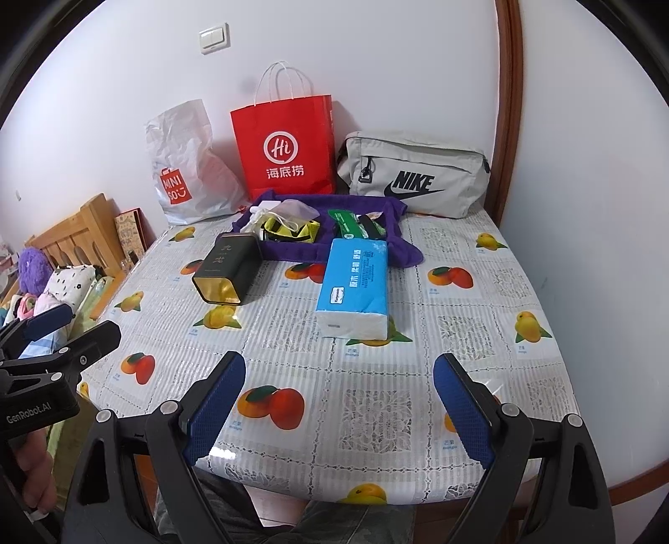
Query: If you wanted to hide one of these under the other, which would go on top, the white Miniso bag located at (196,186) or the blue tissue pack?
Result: the white Miniso bag
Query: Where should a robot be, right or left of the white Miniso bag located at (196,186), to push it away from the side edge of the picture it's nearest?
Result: left
